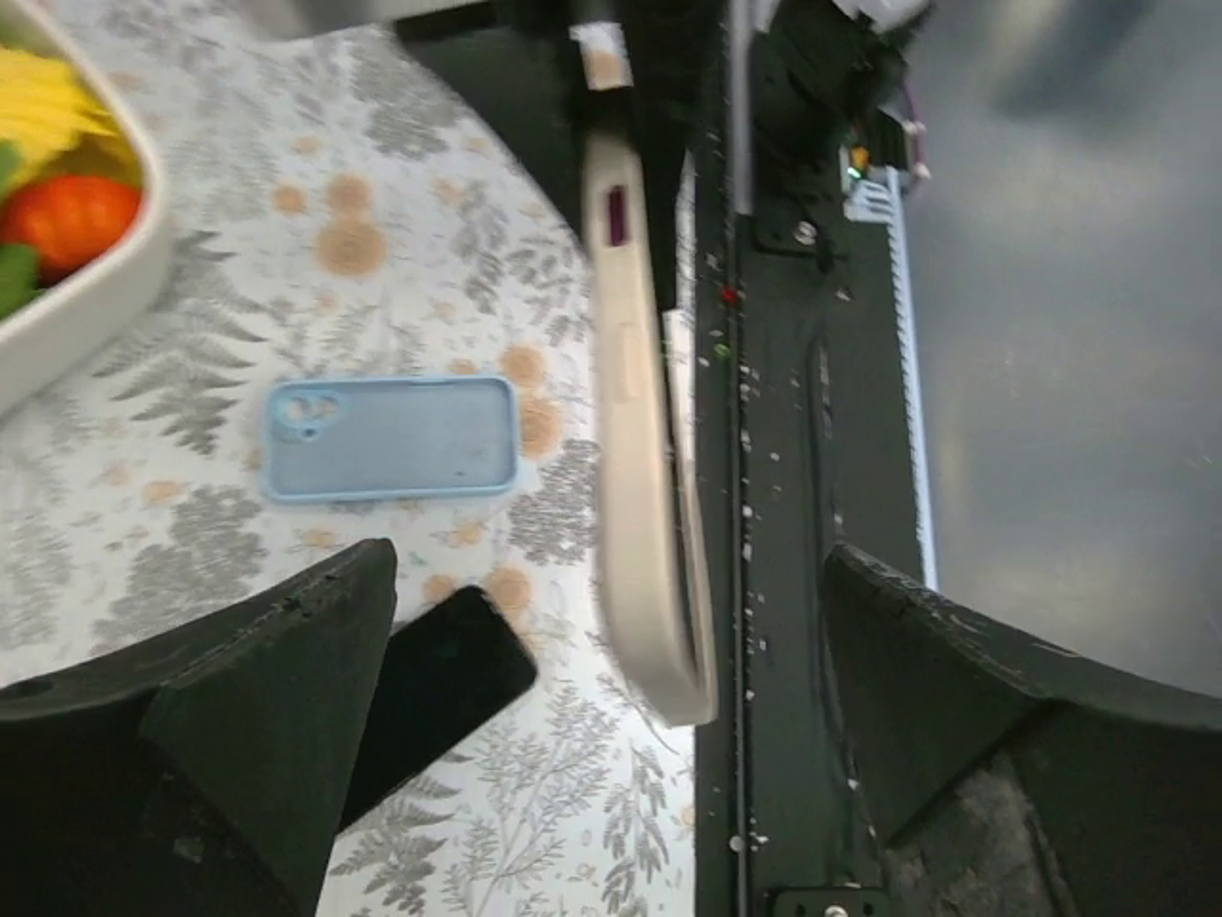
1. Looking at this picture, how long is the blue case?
About 15 cm
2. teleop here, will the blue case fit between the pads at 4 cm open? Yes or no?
No
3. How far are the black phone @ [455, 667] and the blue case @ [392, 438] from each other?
About 14 cm
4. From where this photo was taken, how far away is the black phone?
About 42 cm
